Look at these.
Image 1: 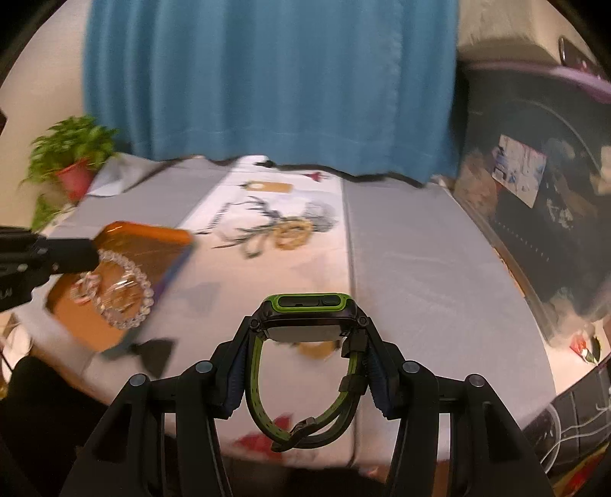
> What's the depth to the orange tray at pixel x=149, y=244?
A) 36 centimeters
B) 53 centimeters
A
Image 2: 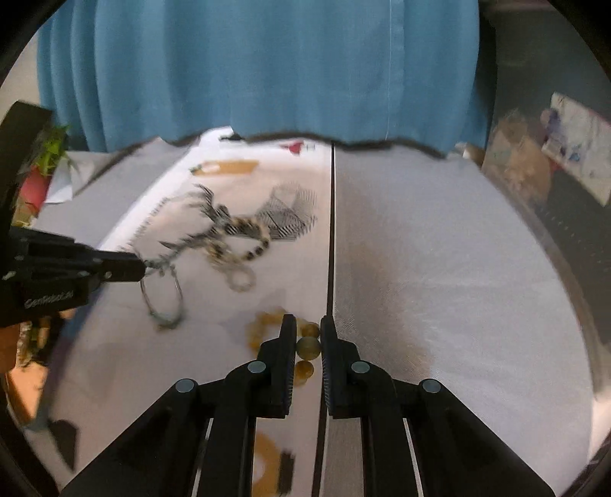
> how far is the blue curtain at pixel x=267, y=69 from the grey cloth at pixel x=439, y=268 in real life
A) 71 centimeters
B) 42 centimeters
B
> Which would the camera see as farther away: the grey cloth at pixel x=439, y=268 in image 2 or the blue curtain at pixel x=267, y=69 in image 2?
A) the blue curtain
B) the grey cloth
A
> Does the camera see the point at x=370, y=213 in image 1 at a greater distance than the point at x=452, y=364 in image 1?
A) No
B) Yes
B
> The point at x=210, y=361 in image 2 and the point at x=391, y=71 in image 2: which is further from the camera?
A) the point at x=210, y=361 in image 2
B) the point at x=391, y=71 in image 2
B
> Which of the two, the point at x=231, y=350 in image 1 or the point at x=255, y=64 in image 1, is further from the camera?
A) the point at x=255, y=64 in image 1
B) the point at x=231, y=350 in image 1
A
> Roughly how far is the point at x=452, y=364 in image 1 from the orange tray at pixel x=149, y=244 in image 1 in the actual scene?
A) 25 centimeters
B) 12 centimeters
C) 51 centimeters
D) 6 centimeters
C
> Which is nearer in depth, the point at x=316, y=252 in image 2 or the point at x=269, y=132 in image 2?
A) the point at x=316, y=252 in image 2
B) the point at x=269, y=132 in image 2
A
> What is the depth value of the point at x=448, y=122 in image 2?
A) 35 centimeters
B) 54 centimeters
A
